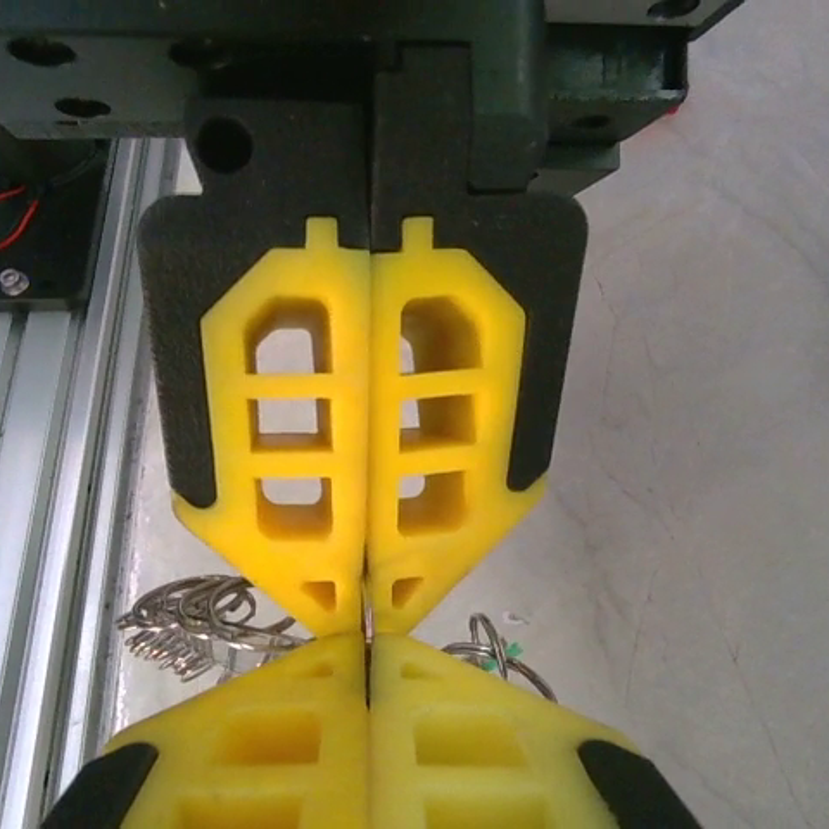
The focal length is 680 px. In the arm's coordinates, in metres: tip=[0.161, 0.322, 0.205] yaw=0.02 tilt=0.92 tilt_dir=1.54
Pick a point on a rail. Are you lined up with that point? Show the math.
Rail: pixel (4, 572)
Spot straight below the gripper: (335, 723)
Offset right in the picture ≈ -0.142 m
Offset up in the picture ≈ 0.059 m
Picture right, in the arm's axes = (cos(yaw), sin(yaw)) = (cos(0.02), sin(0.02)) = (1.000, 0.020)
Picture up, in the arm's axes = (-sin(yaw), cos(yaw)) = (-0.020, 1.000)
Move = offset right · picture right + offset up · picture up = -0.142 · (1.000, 0.020) + 0.059 · (-0.020, 1.000) = (-0.143, 0.056) m
Target = tip + move = (0.161, 0.322) + (-0.143, 0.056) = (0.018, 0.378) m
Length of the move = √((-0.143)² + 0.056²) = 0.154 m
Lined up (within 0.02 m)? 0.154 ≥ 0.02, so no
